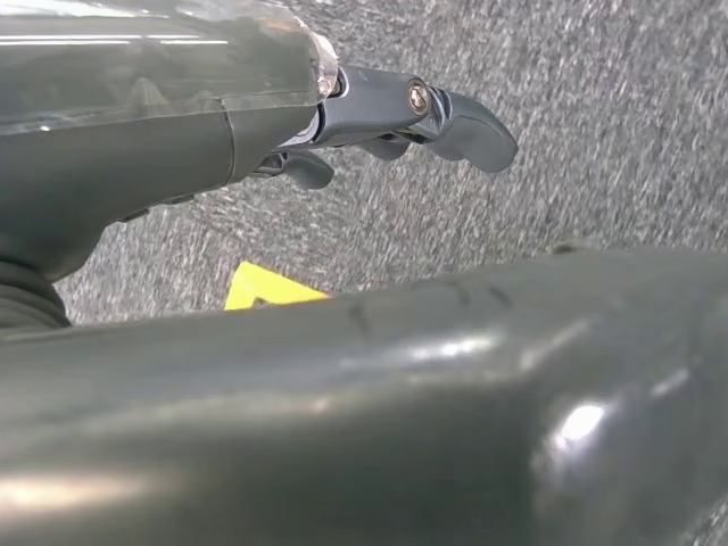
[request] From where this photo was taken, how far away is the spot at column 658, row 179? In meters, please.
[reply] 0.202 meters
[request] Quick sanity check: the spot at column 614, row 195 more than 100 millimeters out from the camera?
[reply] yes
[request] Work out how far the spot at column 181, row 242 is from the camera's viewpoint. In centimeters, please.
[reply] 31.1 centimeters
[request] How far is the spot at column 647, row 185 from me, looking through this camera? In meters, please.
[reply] 0.203 meters
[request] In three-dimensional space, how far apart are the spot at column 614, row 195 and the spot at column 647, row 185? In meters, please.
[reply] 0.014 meters
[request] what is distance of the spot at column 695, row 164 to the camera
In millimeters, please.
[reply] 195 millimeters
